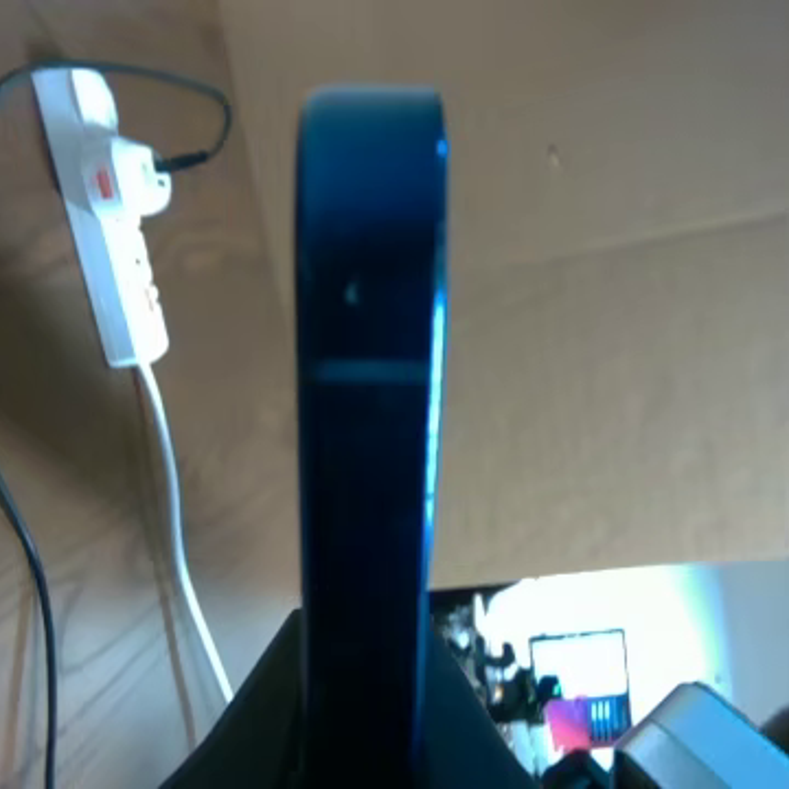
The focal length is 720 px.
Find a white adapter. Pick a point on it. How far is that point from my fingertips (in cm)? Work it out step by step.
Where the fingertips would meet: at (362, 646), depth ≈ 9.5 cm
White adapter: at (112, 185), depth ≈ 45.5 cm
Ahead = object depth - fingertip depth = 45.5 - 9.5 = 36.0 cm
Right of the fingertips ≈ -16.4 cm
Down from the fingertips ≈ -16.8 cm
Distance = √(ahead² + right² + down²) = √(36.0² + (-16.4)² + (-16.8)²) = 43.0 cm
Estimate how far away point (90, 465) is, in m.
0.469
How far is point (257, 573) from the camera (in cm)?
72.2
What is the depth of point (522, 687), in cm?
228.9
